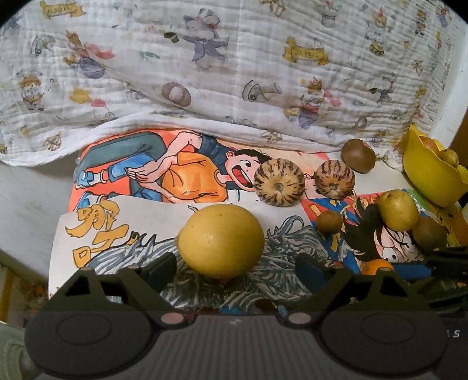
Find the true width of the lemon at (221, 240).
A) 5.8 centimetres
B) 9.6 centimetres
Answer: A
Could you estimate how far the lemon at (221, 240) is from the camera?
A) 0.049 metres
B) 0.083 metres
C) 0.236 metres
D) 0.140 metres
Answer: D
